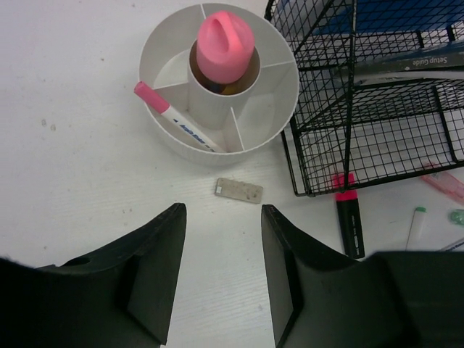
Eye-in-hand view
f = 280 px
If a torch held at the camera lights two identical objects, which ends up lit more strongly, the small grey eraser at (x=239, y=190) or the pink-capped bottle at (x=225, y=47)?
The pink-capped bottle

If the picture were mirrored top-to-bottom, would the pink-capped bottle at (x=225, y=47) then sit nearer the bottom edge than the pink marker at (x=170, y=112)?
Yes

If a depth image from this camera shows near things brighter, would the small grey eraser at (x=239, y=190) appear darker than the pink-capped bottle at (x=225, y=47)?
Yes

